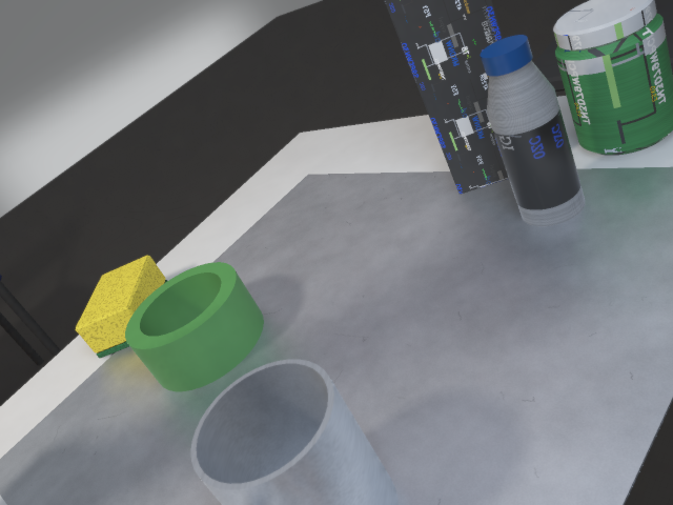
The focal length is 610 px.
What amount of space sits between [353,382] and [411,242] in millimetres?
151

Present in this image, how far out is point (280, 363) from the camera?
31.7cm

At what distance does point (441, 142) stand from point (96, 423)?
0.366 metres

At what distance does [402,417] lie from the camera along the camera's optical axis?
36.4 centimetres

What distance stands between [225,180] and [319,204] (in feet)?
7.688

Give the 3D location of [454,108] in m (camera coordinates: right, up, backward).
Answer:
(0.094, 0.114, -0.497)

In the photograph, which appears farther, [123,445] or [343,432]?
[123,445]

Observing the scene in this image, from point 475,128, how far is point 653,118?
12.5cm

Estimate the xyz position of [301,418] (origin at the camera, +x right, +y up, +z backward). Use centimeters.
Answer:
(-2.0, -9.1, -33.8)

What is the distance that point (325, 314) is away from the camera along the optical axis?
481 mm

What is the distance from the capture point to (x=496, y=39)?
46.4 cm

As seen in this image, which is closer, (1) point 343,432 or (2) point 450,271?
(1) point 343,432

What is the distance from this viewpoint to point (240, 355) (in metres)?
0.475

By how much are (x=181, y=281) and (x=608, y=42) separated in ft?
1.229

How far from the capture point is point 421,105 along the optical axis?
8.540 ft

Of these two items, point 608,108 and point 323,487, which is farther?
point 608,108

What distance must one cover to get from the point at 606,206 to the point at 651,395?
171 mm

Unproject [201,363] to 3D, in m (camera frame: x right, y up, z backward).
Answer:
(-0.103, -0.084, -0.460)

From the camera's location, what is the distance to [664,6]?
119.4 centimetres

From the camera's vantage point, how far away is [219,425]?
0.313 metres

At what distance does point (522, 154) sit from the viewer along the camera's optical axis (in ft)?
1.392
